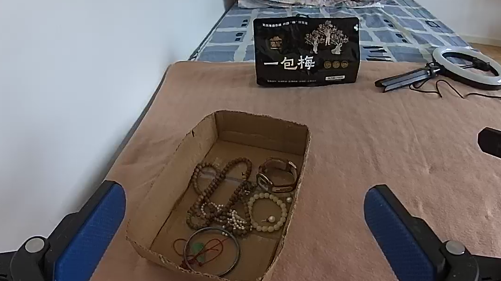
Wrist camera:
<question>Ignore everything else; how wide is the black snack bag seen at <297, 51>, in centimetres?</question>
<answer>About 15.2cm.</answer>
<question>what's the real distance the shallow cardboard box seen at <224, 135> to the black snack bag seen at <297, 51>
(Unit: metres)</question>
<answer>About 0.252m.</answer>
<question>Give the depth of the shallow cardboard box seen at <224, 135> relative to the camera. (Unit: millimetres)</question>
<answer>About 491mm.</answer>
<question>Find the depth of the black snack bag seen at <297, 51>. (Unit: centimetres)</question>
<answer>About 60.8cm.</answer>
